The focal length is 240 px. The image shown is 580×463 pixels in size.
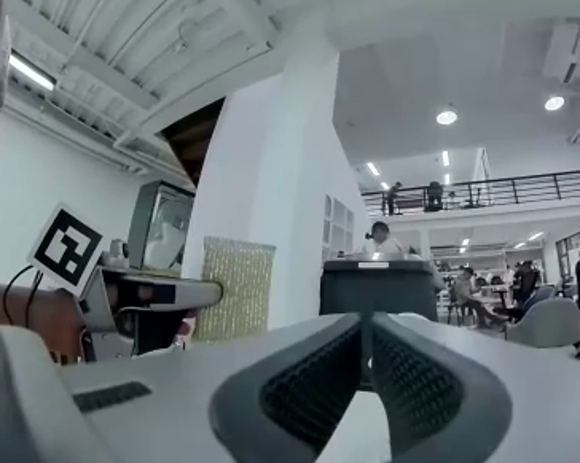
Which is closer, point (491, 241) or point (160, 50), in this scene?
point (160, 50)

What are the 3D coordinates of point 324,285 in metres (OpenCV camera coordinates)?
(0.146, 0.245, 1.079)

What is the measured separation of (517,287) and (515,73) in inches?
152.31

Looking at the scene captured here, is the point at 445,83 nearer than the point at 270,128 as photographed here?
No

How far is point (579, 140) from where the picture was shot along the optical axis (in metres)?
2.80

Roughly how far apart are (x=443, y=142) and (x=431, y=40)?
2998mm

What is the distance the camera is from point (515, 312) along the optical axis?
225.3 centimetres

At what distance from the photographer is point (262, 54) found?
4.743ft

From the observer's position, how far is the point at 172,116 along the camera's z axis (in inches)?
91.68

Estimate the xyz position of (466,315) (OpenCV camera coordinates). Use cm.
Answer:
(331.0, 180.7, 382.9)

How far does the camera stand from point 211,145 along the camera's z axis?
176.2 centimetres

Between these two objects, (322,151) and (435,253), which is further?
(435,253)

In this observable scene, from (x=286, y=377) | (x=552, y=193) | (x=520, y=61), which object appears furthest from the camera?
(x=552, y=193)

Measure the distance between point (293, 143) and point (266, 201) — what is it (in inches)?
10.29

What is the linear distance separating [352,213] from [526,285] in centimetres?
265.4

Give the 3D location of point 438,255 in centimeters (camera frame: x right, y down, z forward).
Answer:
(372.6, 71.4, 536.9)

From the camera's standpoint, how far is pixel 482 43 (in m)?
2.29

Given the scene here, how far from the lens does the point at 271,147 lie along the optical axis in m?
1.04

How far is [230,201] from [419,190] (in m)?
5.59

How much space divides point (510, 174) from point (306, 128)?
594.9 centimetres

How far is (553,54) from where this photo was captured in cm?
175.4

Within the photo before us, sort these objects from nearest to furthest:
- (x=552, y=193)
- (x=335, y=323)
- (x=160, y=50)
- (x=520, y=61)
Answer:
(x=335, y=323), (x=160, y=50), (x=520, y=61), (x=552, y=193)

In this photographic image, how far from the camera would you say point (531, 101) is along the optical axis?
2838 millimetres
